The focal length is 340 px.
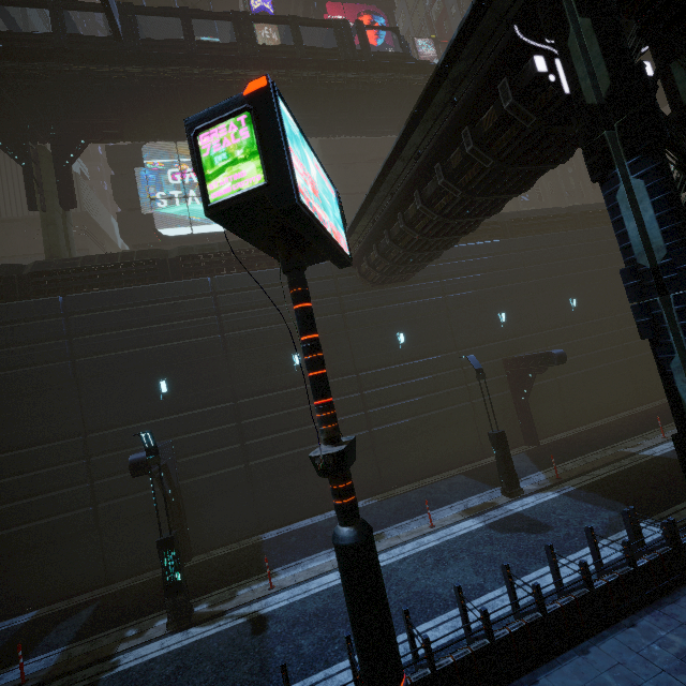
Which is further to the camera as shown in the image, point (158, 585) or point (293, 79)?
point (293, 79)

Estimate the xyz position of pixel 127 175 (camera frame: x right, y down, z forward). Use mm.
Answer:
(-16549, -12853, 26281)

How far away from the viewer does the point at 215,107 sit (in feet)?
12.9

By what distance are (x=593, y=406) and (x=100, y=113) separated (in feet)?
109

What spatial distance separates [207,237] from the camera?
88.6 feet

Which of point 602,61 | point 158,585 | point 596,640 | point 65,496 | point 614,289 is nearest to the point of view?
point 602,61

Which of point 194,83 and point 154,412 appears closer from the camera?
point 154,412

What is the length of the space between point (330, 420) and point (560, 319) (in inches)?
850

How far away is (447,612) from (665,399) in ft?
75.7

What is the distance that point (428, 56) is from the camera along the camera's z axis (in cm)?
4250

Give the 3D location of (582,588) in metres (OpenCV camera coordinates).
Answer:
(4.85, 4.98, 6.95)

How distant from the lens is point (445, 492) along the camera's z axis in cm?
1512

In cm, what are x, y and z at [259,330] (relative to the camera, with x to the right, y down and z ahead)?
(-397, -59, 1639)

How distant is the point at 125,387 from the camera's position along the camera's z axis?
14812mm

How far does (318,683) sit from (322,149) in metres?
34.1

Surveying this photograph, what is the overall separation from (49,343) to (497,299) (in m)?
22.2

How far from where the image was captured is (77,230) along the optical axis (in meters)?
30.9

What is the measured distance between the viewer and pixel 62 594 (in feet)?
43.4

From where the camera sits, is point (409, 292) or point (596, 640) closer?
point (596, 640)

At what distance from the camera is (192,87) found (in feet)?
61.8

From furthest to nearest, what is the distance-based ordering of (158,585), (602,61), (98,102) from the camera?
(98,102)
(158,585)
(602,61)

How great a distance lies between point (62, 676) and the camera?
891 cm

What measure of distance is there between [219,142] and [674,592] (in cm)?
1174
